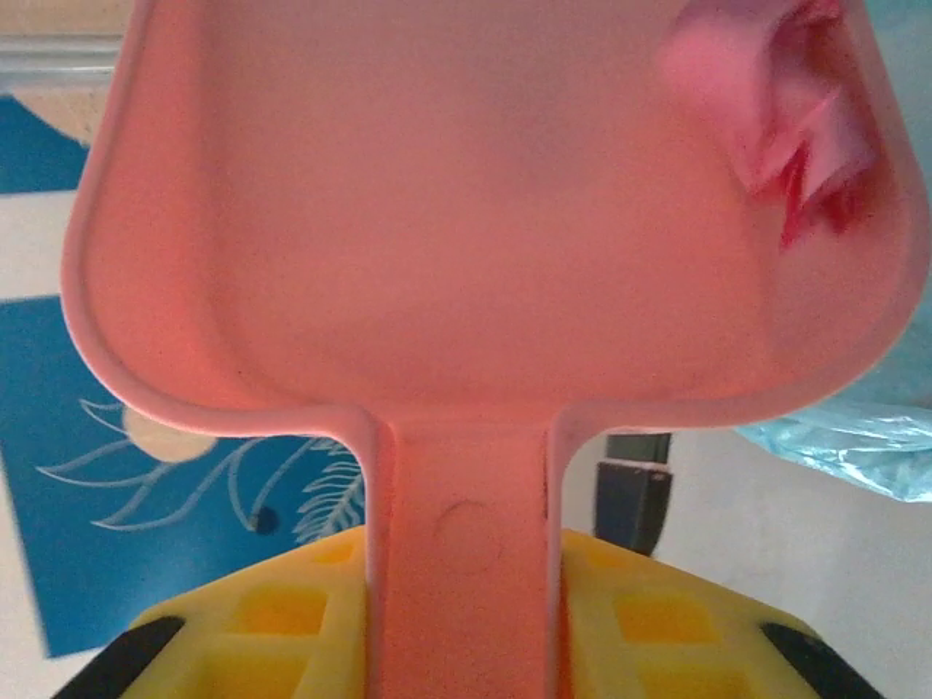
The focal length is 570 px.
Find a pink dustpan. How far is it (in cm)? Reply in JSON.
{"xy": [466, 219], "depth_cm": 11.9}
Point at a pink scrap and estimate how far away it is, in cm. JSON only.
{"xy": [779, 109], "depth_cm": 10.4}
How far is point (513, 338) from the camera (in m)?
0.113
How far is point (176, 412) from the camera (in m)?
0.079
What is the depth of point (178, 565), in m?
0.676
